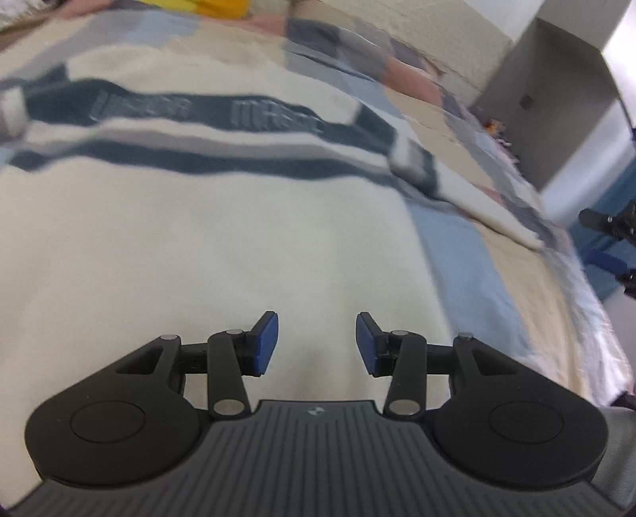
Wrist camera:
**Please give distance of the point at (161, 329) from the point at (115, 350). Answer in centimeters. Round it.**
4

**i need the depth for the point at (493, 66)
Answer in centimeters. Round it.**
109

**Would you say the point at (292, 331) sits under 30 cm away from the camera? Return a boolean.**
True

